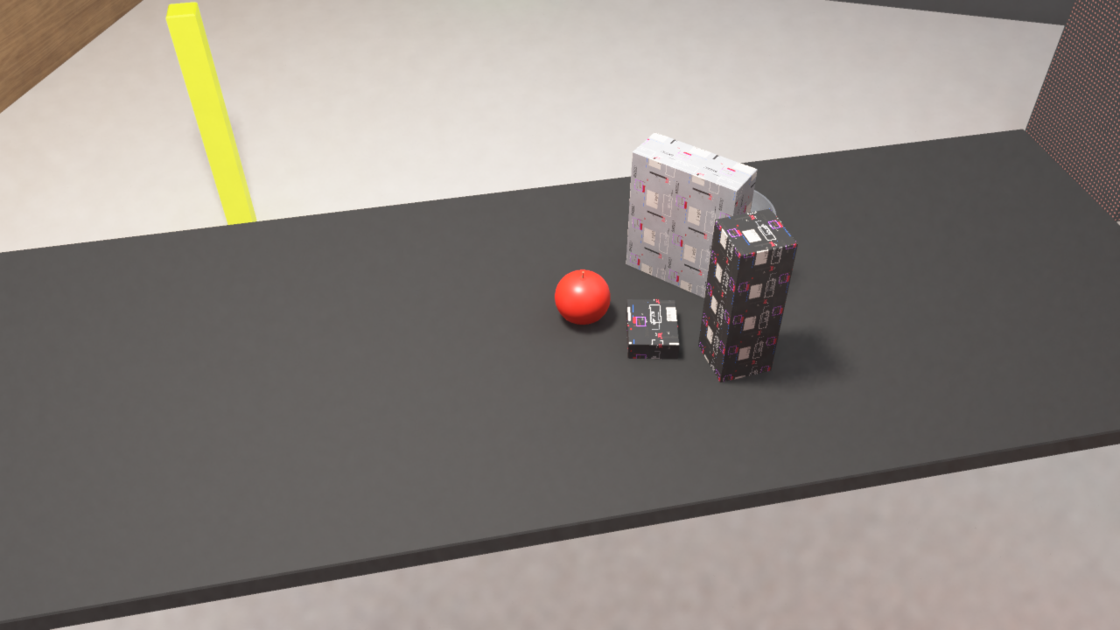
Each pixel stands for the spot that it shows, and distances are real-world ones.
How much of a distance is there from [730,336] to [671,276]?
206 millimetres

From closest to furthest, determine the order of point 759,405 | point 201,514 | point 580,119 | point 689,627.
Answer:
1. point 201,514
2. point 759,405
3. point 689,627
4. point 580,119

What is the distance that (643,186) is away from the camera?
1.283 m

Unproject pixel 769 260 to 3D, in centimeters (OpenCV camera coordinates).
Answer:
(23.8, -6.2, 109.8)

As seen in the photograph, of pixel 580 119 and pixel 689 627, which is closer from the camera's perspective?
pixel 689 627

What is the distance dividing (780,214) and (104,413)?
3.212 feet

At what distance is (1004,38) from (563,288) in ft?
10.210

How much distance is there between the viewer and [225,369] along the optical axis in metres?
1.242

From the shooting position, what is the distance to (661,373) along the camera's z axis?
1.235 metres

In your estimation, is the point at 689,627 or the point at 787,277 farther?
the point at 689,627

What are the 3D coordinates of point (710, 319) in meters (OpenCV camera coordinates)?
(0.188, 0.006, 1.207)

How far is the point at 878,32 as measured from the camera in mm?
3719

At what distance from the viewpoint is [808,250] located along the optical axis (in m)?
1.412

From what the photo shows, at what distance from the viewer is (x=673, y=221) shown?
128.8 centimetres

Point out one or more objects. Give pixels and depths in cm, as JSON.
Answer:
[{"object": "box", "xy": [745, 293], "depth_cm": 112.4}]

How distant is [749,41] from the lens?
3672 millimetres

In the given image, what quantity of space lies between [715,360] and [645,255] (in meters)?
0.209

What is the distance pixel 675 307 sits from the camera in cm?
128.5
